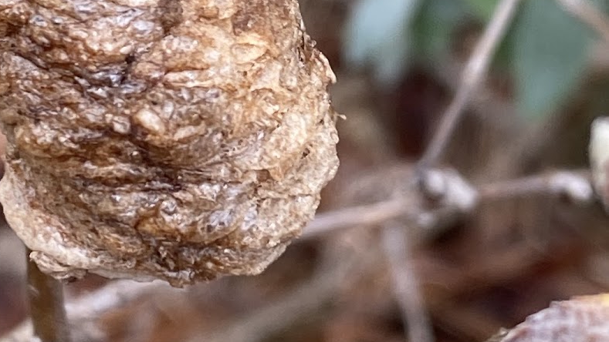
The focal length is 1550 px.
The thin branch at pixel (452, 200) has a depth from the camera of 0.111 m.
